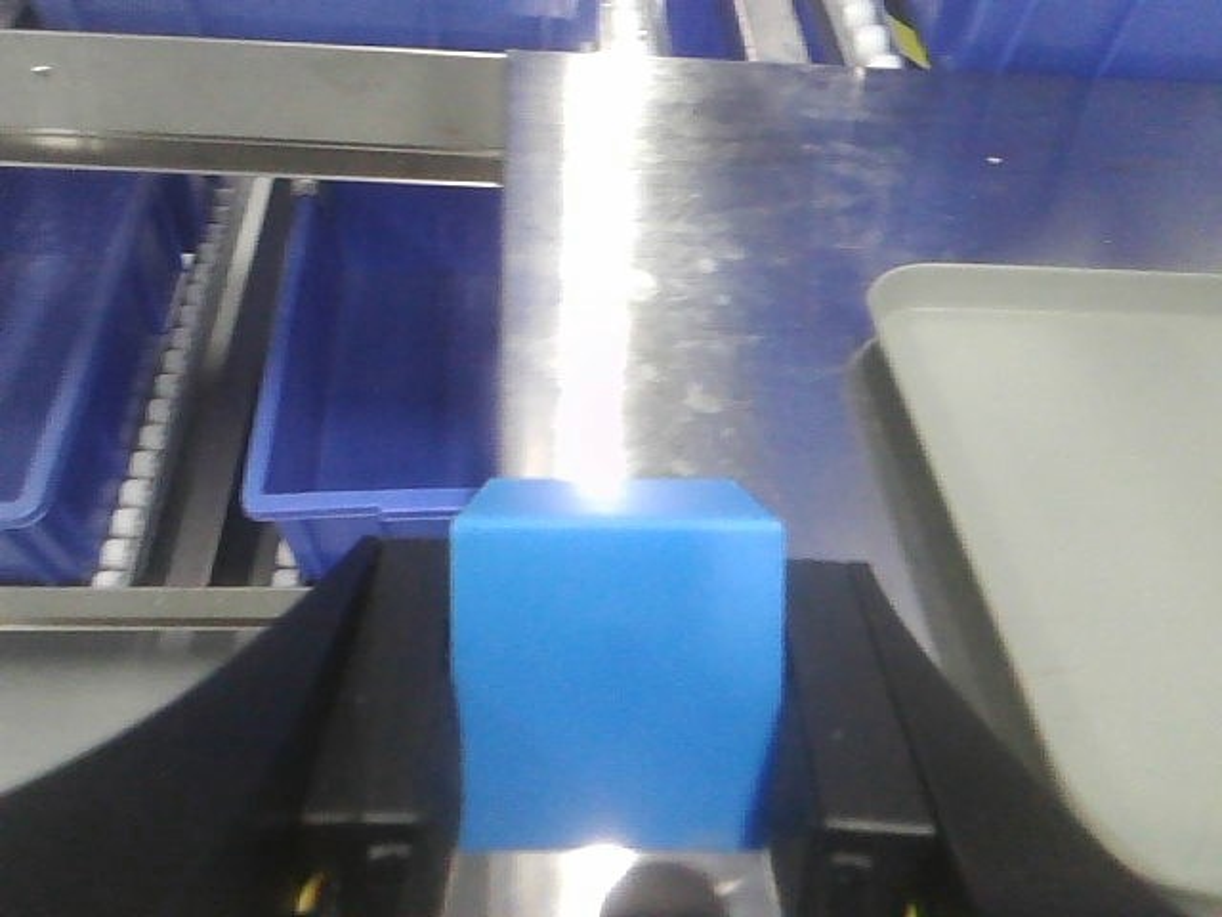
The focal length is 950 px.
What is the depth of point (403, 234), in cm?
106.6
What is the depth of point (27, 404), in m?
0.899
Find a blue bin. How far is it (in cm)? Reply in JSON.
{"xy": [371, 440], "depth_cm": 97.6}
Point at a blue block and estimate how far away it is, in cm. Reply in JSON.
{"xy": [621, 648], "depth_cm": 9.5}
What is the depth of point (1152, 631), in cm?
29.2
